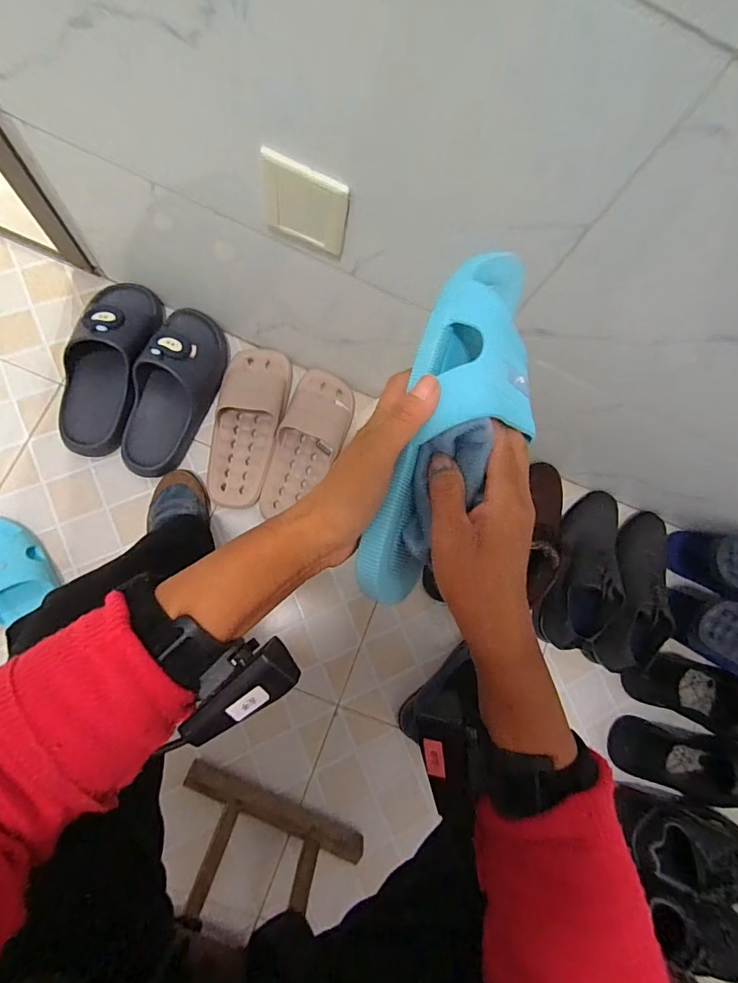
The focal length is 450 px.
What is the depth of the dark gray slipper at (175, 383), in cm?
70.3
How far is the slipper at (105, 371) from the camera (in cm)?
69.1
